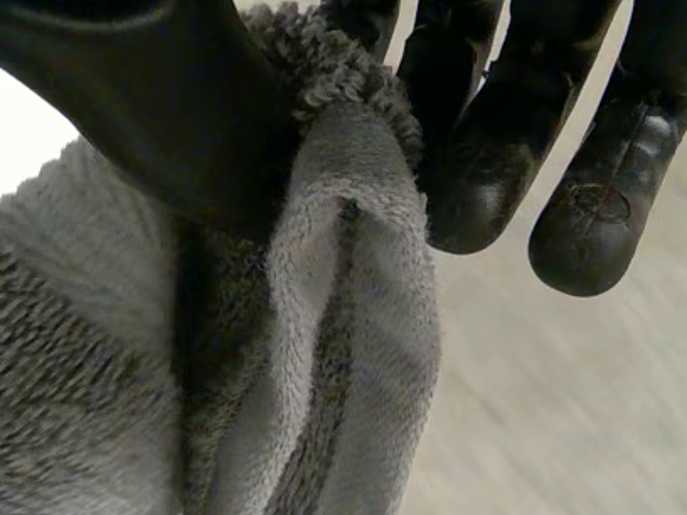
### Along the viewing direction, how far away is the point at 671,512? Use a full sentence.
The distance from the camera to the point at 671,512 is 0.511 meters.

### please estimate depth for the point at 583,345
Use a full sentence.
In this image, the depth of the point at 583,345 is roughly 0.564 meters.

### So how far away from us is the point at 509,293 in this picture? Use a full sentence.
The distance from the camera to the point at 509,293 is 0.597 meters.

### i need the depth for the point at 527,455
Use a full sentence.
The photo places the point at 527,455 at a depth of 0.561 meters.

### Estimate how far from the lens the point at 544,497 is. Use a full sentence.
The depth of the point at 544,497 is 0.548 meters.

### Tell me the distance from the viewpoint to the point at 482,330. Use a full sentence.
The point at 482,330 lies at roughly 0.599 meters from the camera.

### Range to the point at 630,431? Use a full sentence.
The camera is separated from the point at 630,431 by 0.535 meters.

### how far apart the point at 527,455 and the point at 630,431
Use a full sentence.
The direct distance between the point at 527,455 and the point at 630,431 works out to 0.088 meters.

